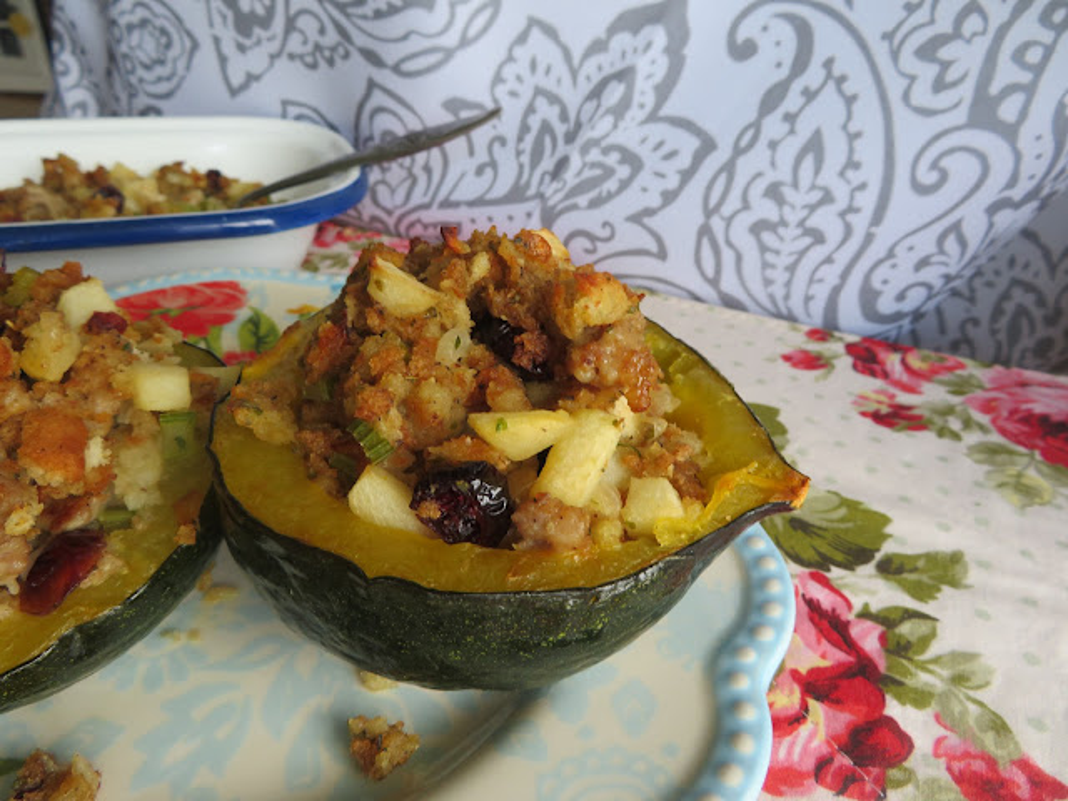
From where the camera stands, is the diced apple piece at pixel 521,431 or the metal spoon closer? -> diced apple piece
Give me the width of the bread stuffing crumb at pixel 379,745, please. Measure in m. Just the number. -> 0.013
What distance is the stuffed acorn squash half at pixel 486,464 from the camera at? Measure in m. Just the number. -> 0.209
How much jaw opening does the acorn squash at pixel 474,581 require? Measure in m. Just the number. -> 0.114
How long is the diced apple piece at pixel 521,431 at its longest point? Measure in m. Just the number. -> 0.019
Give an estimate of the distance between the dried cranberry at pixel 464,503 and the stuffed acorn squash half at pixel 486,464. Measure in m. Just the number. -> 0.009
